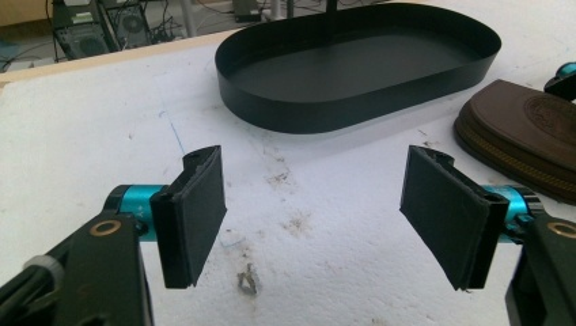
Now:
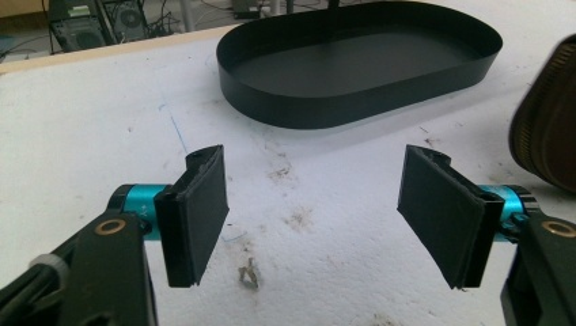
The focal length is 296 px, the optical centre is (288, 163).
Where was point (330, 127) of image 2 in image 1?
[329, 131]
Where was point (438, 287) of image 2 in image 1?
[436, 291]
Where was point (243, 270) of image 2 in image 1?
[242, 276]
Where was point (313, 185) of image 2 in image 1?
[311, 190]
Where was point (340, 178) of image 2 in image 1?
[338, 182]
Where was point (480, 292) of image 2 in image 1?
[479, 296]
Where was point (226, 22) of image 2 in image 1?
[227, 26]
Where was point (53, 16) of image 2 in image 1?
[57, 23]
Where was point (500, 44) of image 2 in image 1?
[499, 44]
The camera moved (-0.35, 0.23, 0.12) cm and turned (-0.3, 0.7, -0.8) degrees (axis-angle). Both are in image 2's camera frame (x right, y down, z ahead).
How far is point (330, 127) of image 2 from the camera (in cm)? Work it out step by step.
Same point in image 1: (329, 131)
Lens distortion: small
With the camera's turn undone = (329, 131) rotated by (0.3, -0.7, 0.8) degrees = (326, 130)
Shift in x = 326 − 330 = -4 px, too small to triangulate
Depth ≈ 23.7 cm
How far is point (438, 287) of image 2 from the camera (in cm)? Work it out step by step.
Same point in image 1: (436, 291)
Lens distortion: small
With the camera's turn undone = (436, 291) rotated by (0.3, -0.7, 0.8) degrees = (429, 290)
Shift in x = 429 − 438 = -9 px, too small to triangulate
Depth ≈ 15.1 cm
